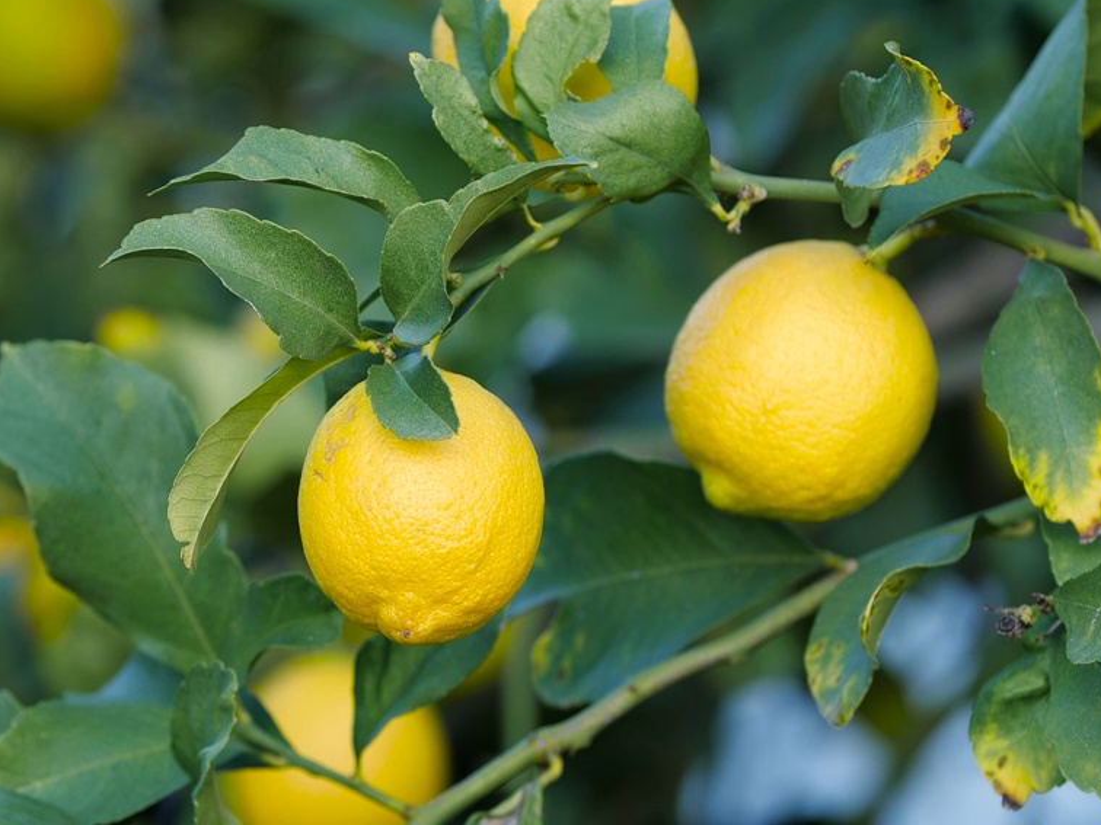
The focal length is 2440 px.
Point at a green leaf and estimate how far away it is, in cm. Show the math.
Pixel: (111, 495)
Endpoints: (32, 342), (204, 659)
Apparent span = √((204 - 32)² + (659 - 342)²) = 361 px
Real span ≈ 9.3 cm
Distance from the camera = focal length · real span / apparent span = 2440 · 9.3 / 361 = 62.9 cm
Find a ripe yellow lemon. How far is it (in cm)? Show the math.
Pixel: (803, 381)
Endpoints: (750, 512), (851, 248)
Apparent span = √((851 - 750)² + (512 - 248)²) = 283 px
Real span ≈ 6.8 cm
Distance from the camera = focal length · real span / apparent span = 2440 · 6.8 / 283 = 58.6 cm
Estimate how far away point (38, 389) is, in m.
0.630
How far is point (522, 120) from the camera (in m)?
0.574
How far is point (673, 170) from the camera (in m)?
0.558
